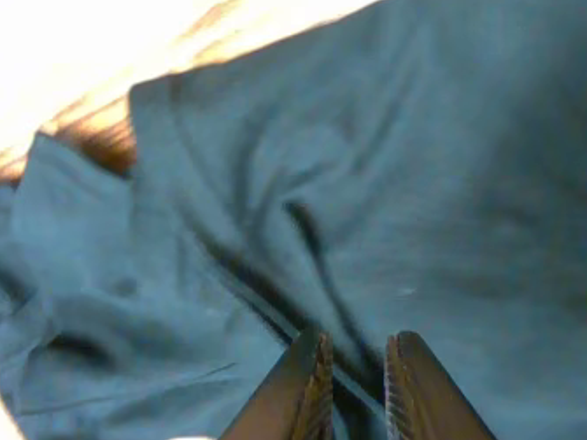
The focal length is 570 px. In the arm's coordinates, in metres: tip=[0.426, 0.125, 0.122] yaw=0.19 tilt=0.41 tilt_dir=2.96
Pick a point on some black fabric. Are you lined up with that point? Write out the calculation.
Black fabric: pixel (459, 172)
Going straight down, the gripper lands at: (491, 155)
Offset right in the picture ≈ -0.012 m
Offset up in the picture ≈ -0.009 m
Picture right, in the arm's axes = (cos(yaw), sin(yaw)) = (cos(0.19), sin(0.19)) = (0.982, 0.189)
Picture up, in the arm's axes = (-sin(yaw), cos(yaw)) = (-0.189, 0.982)
Move = offset right × picture right + offset up × picture up = -0.012 × (0.982, 0.189) + (-0.009) × (-0.189, 0.982) = (-0.010, -0.011) m
Goal = tip + move = (0.426, 0.125) + (-0.010, -0.011) = (0.416, 0.114) m
Length of the move = √((-0.010)² + (-0.011)²) = 0.015 m
Lined up (within 0.02 m)? 0.015 < 0.02, so yes
